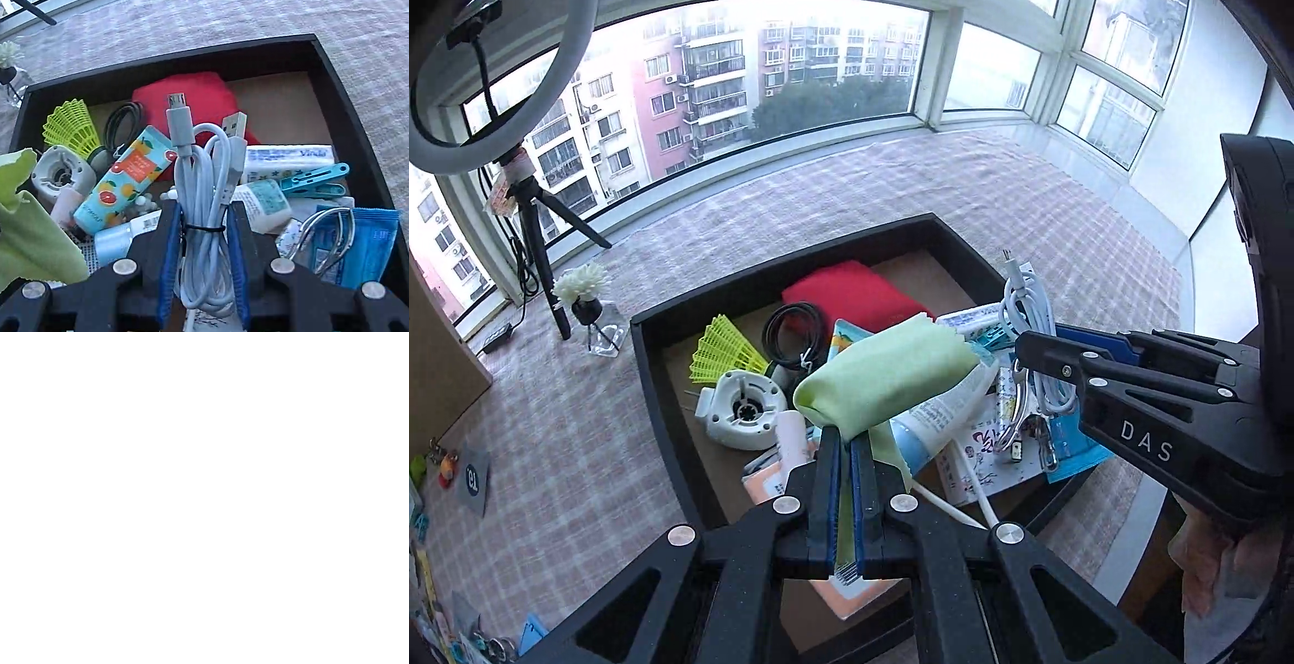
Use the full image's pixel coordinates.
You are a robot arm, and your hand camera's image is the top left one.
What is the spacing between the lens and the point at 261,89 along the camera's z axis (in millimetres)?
329

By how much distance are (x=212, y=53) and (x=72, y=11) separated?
33.7 cm

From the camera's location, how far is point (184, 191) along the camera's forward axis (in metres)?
0.121

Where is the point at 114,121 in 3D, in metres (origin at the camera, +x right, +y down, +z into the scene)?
(-0.093, -0.045, 0.300)

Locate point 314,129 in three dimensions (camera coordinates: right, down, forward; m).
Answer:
(0.115, -0.036, 0.300)

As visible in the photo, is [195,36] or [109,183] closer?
[109,183]

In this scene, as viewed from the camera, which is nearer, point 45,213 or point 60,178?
point 45,213

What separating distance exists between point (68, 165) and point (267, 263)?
0.231 m

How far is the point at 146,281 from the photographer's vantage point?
0.256 feet

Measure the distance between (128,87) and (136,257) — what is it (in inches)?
10.71

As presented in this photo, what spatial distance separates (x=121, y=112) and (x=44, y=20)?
1.026 ft

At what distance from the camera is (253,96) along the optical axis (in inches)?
12.82

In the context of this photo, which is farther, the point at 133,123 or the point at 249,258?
the point at 133,123

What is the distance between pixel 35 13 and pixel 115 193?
40.0 cm

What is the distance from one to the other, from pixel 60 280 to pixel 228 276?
0.100 metres

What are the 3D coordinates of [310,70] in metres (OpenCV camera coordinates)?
(0.122, -0.107, 0.319)

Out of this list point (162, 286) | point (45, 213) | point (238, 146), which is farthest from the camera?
point (45, 213)

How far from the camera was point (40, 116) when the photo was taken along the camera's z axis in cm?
32.9

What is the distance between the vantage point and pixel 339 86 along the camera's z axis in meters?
0.266

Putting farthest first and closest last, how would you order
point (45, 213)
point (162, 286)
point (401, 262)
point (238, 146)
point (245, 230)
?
point (401, 262), point (45, 213), point (238, 146), point (245, 230), point (162, 286)

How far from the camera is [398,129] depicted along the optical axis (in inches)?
11.38

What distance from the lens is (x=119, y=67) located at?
1.003ft

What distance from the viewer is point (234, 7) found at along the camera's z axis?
0.410 meters
